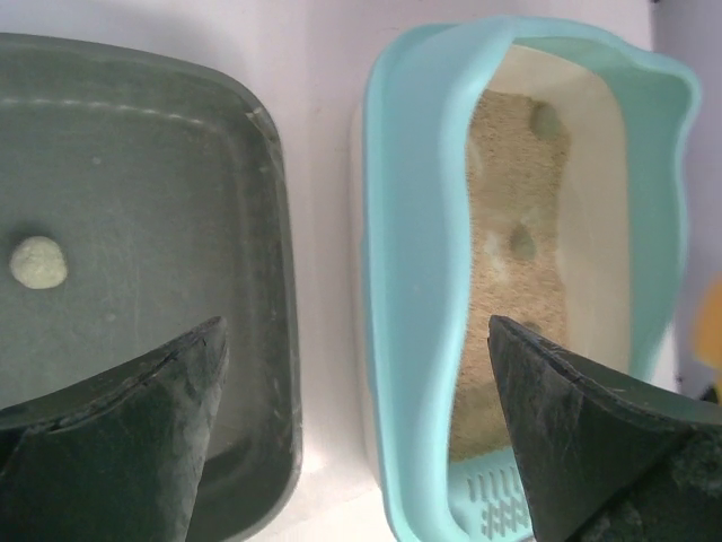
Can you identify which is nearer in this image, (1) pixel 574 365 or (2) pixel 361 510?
(1) pixel 574 365

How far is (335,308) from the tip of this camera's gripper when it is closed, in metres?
0.272

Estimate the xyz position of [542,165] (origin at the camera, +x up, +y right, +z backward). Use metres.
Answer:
(0.125, 0.210, -0.516)

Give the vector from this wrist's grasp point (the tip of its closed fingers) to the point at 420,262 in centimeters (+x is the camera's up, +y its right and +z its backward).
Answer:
(2.5, 4.3, -17.1)

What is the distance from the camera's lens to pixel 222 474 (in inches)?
14.59

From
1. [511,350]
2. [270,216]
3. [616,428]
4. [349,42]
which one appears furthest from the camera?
[349,42]

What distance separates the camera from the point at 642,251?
47.2 cm

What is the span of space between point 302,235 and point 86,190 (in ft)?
0.564

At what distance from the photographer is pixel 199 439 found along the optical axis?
0.121 m

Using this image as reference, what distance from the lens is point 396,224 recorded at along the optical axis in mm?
333

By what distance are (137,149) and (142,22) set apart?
99 millimetres

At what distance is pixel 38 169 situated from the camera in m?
0.309

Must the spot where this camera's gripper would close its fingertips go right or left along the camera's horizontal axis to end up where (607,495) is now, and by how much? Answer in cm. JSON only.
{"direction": "right", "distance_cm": 4.6}

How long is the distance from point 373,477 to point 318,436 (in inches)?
2.99

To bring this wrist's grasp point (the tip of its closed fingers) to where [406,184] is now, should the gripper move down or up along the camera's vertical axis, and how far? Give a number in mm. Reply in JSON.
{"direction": "up", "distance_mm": 82}

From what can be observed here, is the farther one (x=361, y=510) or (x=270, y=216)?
(x=361, y=510)

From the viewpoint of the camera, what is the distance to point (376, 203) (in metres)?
0.334

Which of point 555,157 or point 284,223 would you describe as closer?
point 284,223

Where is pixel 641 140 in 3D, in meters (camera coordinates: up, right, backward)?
(0.137, 0.289, -0.453)

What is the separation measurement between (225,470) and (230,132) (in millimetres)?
283

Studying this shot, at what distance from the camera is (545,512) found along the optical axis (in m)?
0.104

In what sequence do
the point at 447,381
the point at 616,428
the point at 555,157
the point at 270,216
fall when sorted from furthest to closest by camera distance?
the point at 555,157 > the point at 270,216 > the point at 447,381 > the point at 616,428

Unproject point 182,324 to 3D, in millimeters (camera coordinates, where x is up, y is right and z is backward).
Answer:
(-43, -149, -357)

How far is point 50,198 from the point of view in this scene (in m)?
0.313

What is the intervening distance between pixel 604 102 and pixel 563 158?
0.243 ft

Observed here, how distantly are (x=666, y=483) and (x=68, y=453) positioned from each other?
90mm

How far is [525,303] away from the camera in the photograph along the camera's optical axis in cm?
51.9
